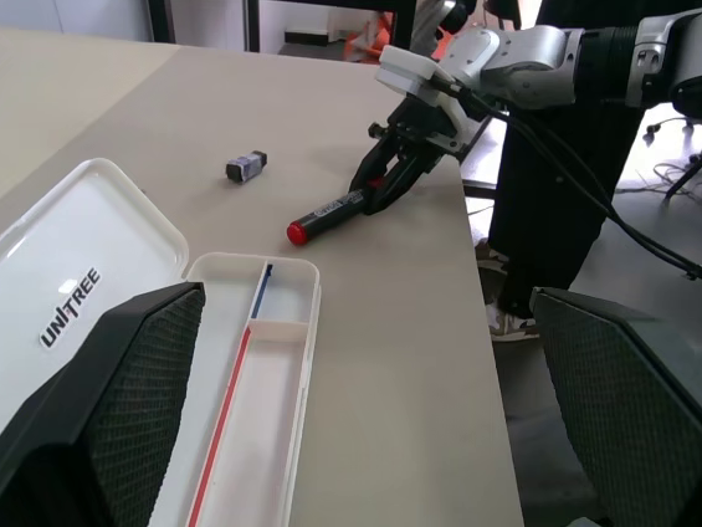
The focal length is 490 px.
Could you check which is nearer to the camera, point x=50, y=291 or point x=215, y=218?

point x=50, y=291

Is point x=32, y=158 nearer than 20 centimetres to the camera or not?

no

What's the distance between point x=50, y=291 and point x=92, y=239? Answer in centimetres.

about 4.6 centimetres

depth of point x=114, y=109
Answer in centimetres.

about 54.5 centimetres

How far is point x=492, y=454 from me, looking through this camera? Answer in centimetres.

about 24.8 centimetres

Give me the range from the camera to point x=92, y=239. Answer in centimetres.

about 26.6 centimetres

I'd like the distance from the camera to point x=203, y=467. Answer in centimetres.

about 22.0 centimetres

